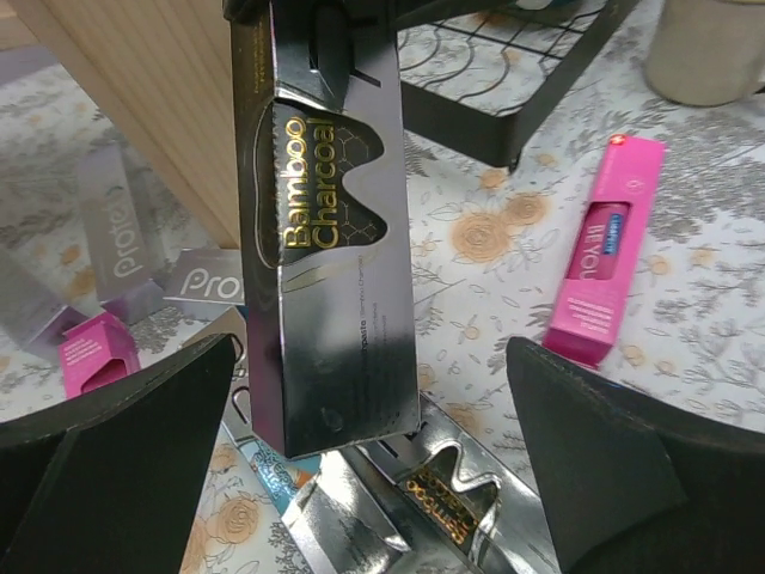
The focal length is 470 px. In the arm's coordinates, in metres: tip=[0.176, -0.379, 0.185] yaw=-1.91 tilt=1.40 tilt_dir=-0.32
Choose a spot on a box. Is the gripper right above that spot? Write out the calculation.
Box: at (324, 229)
Going straight down, the gripper lands at: (368, 348)
Gap right in the image ≈ -0.009 m
Gap up in the image ≈ 0.025 m
Image right, in the arm's axes = (cos(yaw), sin(yaw)) = (cos(-1.91), sin(-1.91)) = (-0.333, -0.943)
Image up, in the arm's axes = (-sin(yaw), cos(yaw)) = (0.943, -0.333)
Move = gap right × image right + gap up × image up = -0.009 × (-0.333, -0.943) + 0.025 × (0.943, -0.333) = (0.027, 0.000) m
Target = tip + move = (0.176, -0.379) + (0.027, 0.000) = (0.203, -0.379) m
Length of the move = √(0.027² + 0.000²) = 0.027 m
Lined up (within 0.02 m)? 0.027 ≥ 0.02, so no
